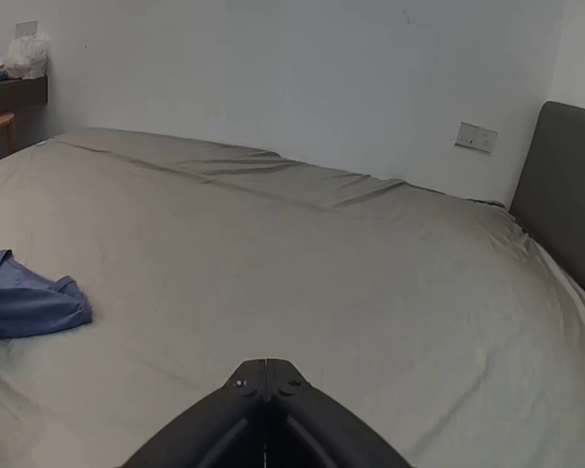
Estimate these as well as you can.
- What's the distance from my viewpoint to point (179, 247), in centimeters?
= 67.3
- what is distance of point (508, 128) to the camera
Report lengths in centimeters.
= 121.0
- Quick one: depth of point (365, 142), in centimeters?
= 131.2
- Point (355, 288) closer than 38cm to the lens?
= Nope
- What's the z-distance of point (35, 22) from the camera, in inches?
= 45.8
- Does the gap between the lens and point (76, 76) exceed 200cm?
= Nope
